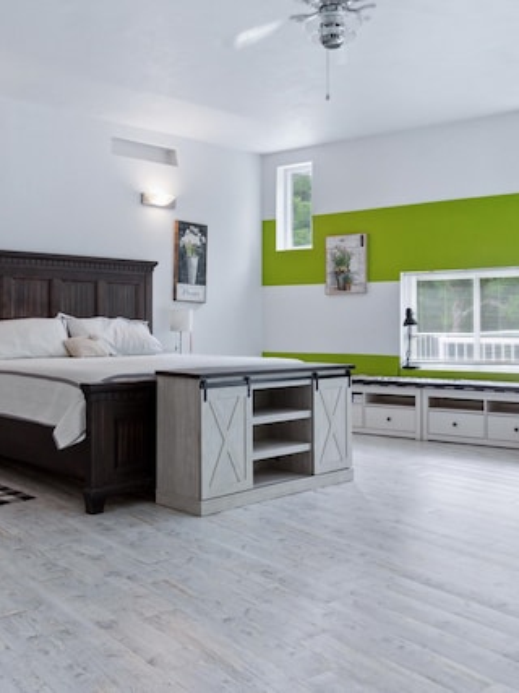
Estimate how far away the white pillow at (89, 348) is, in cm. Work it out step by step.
Endpoints: (64, 348), (109, 346)
True span ~ 35.9 cm
Apparent span = sqrt((109 - 64)**2 + (348 - 346)**2) = 45 px
Focal length ~ 720 px
Depth = focal length * true span / apparent span = 720 * 35.9 / 45 = 574.4 cm
